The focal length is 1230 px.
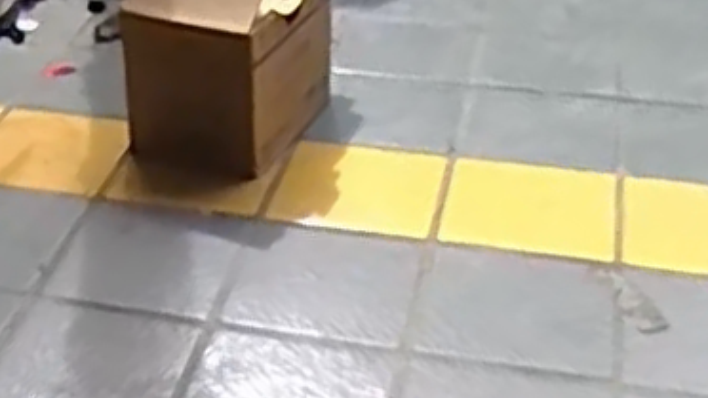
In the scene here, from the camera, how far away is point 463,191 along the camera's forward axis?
1.50 meters

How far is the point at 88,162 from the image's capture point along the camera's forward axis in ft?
4.95

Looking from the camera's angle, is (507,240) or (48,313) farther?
(507,240)

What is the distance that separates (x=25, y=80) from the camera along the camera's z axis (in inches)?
66.26

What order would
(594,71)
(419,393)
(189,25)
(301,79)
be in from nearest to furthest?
(419,393) → (189,25) → (301,79) → (594,71)

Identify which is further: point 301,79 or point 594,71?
point 594,71

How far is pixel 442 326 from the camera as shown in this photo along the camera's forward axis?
1.29m

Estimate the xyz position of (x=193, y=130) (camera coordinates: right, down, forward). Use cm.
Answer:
(-19.6, -8.4, 149.0)

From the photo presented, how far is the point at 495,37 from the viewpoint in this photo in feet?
6.03

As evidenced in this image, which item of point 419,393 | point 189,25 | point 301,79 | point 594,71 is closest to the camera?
point 419,393

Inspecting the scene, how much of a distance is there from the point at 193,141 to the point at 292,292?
0.26 m

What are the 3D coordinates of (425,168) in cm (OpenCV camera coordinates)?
(8.7, -3.8, 153.0)

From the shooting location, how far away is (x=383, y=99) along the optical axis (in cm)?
166.4

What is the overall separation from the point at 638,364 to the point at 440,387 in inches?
7.80

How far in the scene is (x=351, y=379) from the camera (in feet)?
3.96

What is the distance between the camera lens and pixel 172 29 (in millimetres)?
1440

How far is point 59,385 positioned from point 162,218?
0.30 metres

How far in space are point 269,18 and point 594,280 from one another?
0.47 metres

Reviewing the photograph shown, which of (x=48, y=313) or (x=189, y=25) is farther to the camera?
(x=189, y=25)

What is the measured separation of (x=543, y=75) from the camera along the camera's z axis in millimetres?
1748

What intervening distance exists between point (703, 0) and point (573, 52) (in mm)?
277

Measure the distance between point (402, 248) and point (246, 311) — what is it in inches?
8.23

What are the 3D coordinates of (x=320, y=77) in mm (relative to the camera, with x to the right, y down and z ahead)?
(-44, -162, 1640)
